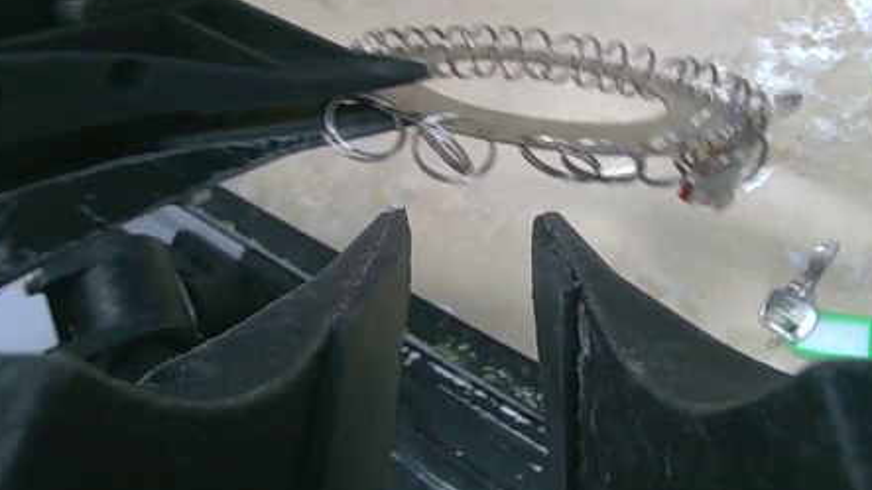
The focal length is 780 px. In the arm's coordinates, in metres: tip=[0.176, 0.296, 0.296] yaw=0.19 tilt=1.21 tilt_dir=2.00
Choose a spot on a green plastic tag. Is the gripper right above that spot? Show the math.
Green plastic tag: at (841, 337)
Spot straight below the gripper: (774, 302)
Gap right in the picture ≈ 0.028 m
Gap up in the picture ≈ -0.017 m
Picture right, in the arm's axes = (cos(yaw), sin(yaw)) = (cos(0.19), sin(0.19)) = (0.982, 0.189)
Picture up, in the arm's axes = (-sin(yaw), cos(yaw)) = (-0.189, 0.982)
Move = gap right · picture right + gap up · picture up = 0.028 · (0.982, 0.189) + (-0.017) · (-0.189, 0.982) = (0.031, -0.011) m
Goal = tip + move = (0.176, 0.296) + (0.031, -0.011) = (0.207, 0.285) m
Length of the move = √(0.031² + (-0.011)²) = 0.033 m
Lined up (within 0.02 m)? 0.033 ≥ 0.02, so no
